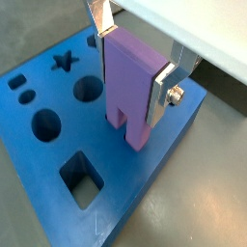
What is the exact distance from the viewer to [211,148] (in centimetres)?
22.7

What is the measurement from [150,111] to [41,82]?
17.5 centimetres

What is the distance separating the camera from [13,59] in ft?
0.99

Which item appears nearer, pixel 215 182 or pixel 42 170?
pixel 42 170

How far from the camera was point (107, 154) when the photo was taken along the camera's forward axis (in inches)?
6.59

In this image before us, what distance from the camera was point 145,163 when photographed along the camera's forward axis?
163 mm

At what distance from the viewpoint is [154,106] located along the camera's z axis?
123 mm

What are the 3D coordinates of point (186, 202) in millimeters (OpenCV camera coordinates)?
(84, 74, 190)

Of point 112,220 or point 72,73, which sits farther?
point 72,73

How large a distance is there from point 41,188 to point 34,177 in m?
0.01

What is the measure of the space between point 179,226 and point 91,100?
0.19m

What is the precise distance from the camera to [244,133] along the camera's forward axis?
0.24 meters

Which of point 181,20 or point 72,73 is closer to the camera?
point 181,20

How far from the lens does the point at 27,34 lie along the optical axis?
12.26 inches

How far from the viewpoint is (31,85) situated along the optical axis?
8.62 inches

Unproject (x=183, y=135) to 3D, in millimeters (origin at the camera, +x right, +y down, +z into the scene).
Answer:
(97, 13, 232)

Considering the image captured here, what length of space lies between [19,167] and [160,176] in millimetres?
169
